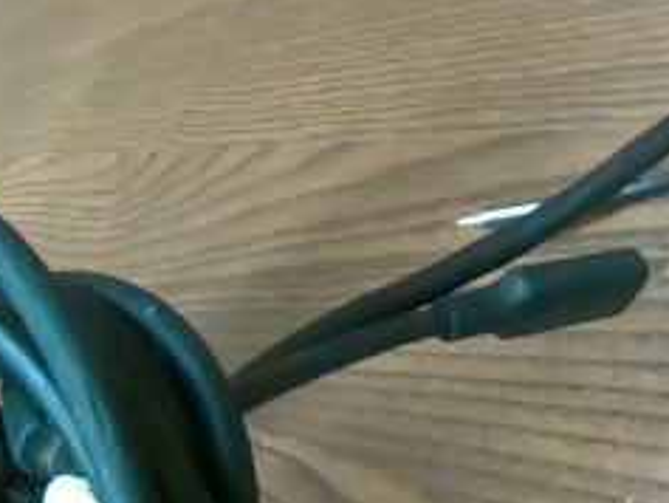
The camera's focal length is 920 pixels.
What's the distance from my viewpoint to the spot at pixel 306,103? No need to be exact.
Around 40 cm.

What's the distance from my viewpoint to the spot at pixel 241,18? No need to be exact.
Around 47 cm.

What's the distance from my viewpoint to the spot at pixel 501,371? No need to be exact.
Around 28 cm.

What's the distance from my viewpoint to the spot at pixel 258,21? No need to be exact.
Around 46 cm.

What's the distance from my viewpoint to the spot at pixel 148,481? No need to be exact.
Around 8 cm.

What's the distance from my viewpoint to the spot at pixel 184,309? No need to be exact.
Around 40 cm.

